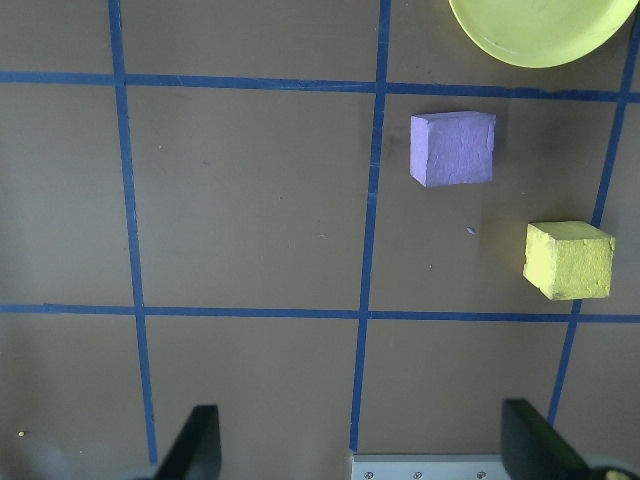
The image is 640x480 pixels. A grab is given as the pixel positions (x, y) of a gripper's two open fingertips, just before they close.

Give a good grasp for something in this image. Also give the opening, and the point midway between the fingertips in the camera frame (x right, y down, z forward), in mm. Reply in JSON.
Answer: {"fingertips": [[445, 105], [455, 187]], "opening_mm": 77, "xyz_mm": [118, -86, 433]}

